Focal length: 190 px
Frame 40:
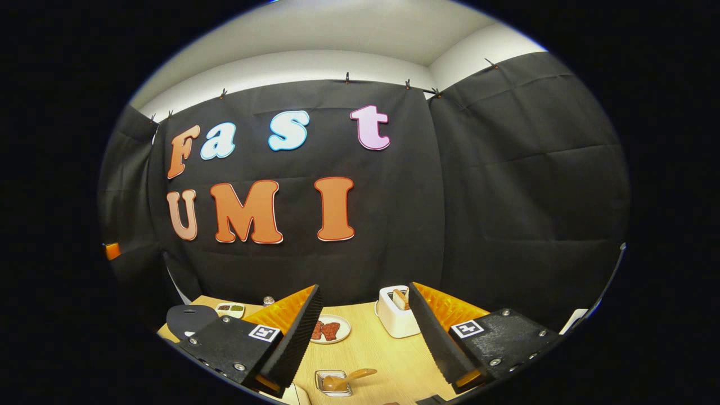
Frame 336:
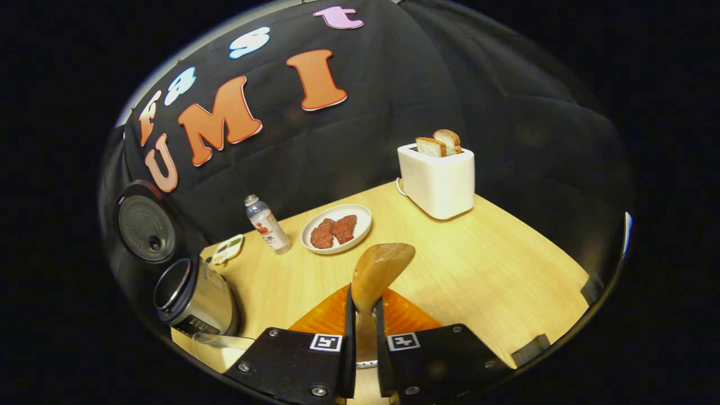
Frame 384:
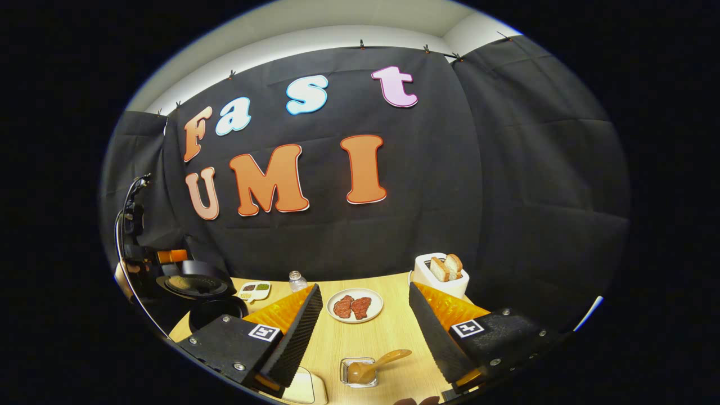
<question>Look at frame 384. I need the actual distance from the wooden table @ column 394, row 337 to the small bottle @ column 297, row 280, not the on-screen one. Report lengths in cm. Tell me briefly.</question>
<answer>Roughly 37.2 cm.</answer>
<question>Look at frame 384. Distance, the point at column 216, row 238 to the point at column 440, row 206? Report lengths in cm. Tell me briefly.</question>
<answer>Close to 119.3 cm.</answer>
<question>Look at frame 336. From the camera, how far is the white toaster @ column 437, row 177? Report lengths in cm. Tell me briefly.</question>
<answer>Close to 32.4 cm.</answer>
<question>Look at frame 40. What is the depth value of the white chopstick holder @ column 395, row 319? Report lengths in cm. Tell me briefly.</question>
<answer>Approximately 44.4 cm.</answer>
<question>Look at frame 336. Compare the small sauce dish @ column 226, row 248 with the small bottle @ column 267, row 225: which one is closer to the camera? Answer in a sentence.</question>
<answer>Pretty sure it's the small bottle.</answer>
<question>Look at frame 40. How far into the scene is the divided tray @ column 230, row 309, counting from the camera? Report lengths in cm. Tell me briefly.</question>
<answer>About 57.2 cm.</answer>
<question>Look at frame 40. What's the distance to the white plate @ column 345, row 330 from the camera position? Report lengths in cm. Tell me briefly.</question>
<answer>About 53.6 cm.</answer>
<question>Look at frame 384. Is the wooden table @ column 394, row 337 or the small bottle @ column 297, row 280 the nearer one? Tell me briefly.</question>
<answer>Looks like the wooden table.</answer>
